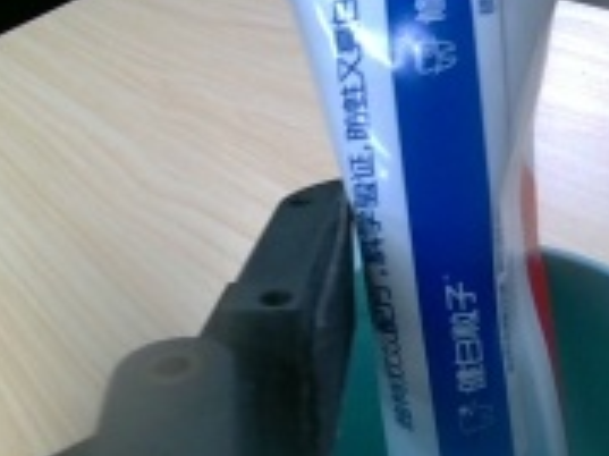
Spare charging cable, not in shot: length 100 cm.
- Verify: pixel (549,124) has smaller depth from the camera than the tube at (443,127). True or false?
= False.
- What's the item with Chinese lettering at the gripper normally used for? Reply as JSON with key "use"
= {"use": "brushing teeth"}
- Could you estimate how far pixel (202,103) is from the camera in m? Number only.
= 0.416
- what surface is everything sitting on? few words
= light wood-grain tabletop
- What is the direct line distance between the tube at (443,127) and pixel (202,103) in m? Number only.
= 0.343
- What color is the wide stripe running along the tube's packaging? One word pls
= Blue
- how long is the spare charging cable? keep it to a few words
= 100 cm
